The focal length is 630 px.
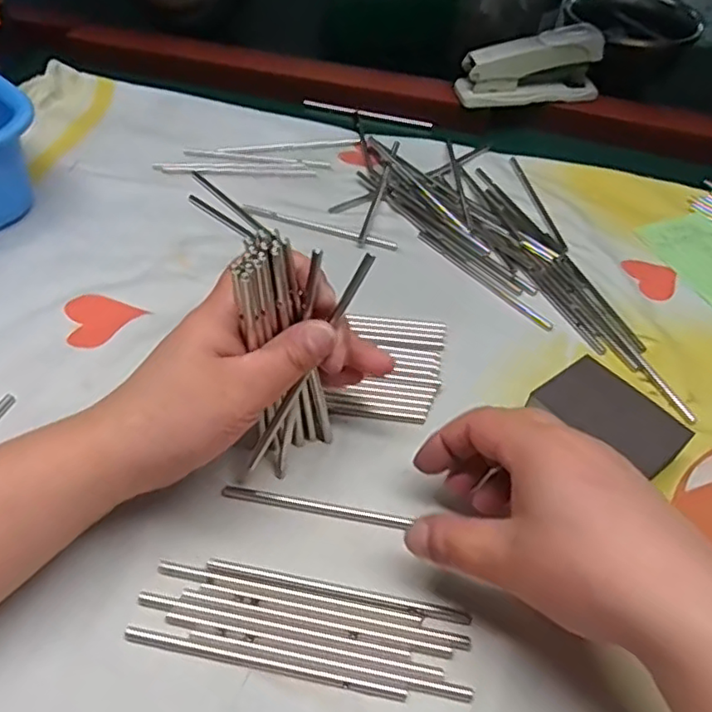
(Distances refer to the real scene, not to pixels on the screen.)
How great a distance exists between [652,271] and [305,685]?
13.97 inches

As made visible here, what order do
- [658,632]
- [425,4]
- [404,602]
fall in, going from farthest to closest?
[425,4] → [404,602] → [658,632]

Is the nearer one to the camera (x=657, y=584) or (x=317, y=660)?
(x=657, y=584)

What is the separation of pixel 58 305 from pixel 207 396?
0.623ft

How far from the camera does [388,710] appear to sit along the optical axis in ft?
0.834

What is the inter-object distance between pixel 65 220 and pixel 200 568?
0.927 feet

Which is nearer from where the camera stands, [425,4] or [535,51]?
[535,51]

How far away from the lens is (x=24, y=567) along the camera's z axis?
256mm

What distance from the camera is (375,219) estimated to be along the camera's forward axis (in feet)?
1.520

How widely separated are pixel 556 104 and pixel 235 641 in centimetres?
49.7

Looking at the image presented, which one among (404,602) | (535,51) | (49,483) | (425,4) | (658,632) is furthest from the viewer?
(425,4)

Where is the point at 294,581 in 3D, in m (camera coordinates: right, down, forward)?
(-0.028, 0.104, 0.289)

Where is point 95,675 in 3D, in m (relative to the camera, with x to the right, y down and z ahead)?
(-0.106, 0.130, 0.256)

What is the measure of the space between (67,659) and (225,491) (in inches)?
3.80

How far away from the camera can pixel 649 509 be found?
0.210 metres

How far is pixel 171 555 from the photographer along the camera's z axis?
0.290 metres

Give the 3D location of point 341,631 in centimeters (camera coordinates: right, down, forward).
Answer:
(-0.6, 12.0, 27.4)

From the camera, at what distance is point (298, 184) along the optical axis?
49.0 centimetres

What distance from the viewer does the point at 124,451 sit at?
0.831 ft

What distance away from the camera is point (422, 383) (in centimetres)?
36.1

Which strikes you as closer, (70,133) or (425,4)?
(70,133)

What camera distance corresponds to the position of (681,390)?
1.220 ft

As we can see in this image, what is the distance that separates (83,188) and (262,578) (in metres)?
0.333
